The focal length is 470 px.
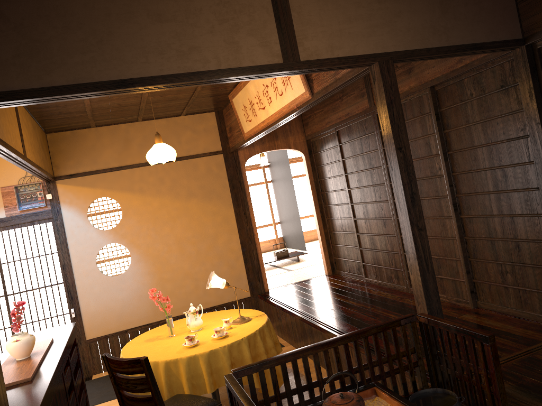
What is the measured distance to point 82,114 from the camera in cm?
523

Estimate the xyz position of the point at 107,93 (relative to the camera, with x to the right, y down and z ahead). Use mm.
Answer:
(-827, -483, 2369)

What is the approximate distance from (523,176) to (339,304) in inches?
95.7

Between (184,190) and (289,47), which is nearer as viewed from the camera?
(289,47)

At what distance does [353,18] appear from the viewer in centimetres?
278

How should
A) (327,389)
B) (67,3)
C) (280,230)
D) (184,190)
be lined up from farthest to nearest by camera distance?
(280,230)
(184,190)
(327,389)
(67,3)

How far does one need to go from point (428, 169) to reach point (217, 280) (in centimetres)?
262

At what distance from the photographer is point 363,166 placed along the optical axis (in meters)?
5.50

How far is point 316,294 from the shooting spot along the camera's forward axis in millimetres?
5805

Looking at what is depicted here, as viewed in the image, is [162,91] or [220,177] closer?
[162,91]

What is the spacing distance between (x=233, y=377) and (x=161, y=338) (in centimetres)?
211

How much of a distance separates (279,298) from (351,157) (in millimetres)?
2003

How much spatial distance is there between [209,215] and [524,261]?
3913 millimetres

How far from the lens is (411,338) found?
272 cm

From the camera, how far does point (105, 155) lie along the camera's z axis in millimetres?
5988

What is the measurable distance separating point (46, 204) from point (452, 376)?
4.99 metres

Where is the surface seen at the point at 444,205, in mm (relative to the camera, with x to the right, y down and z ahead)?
(1586, 146, 4279)

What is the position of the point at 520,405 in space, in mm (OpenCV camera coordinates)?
(1312, 1138, 2466)

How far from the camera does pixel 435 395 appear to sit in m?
2.41

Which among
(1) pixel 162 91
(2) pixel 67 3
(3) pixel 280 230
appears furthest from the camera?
(3) pixel 280 230

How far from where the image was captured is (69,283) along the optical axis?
18.9 feet

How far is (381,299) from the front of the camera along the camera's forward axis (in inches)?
198

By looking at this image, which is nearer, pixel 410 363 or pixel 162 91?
pixel 410 363
